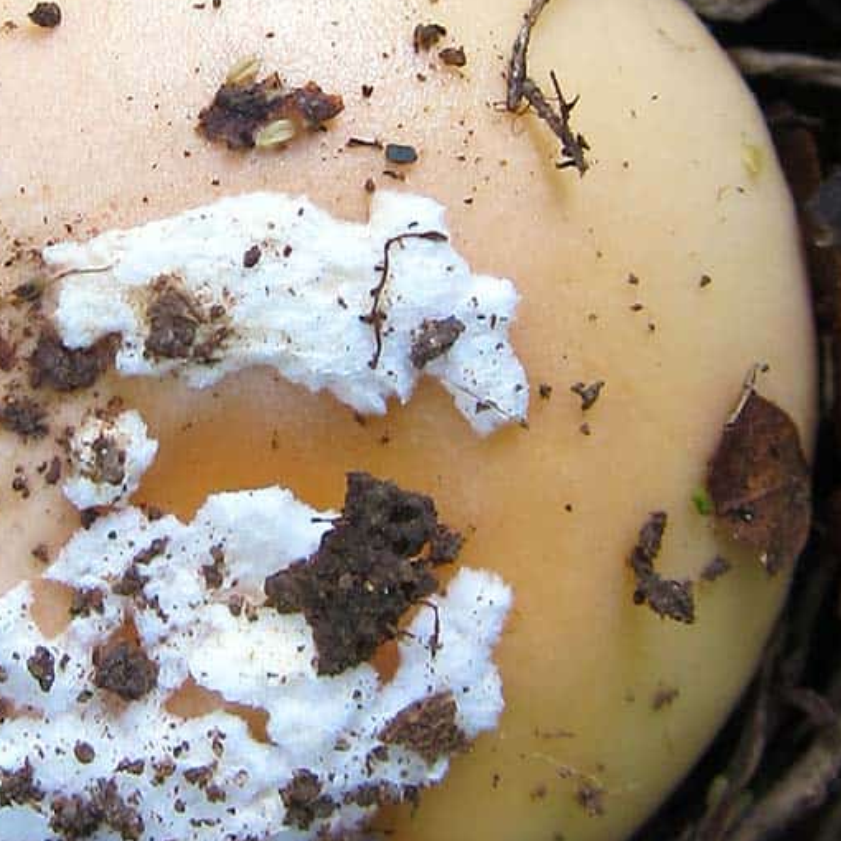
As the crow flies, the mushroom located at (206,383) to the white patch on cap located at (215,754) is 2.1 cm.
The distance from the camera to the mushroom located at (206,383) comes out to 18.1 cm.
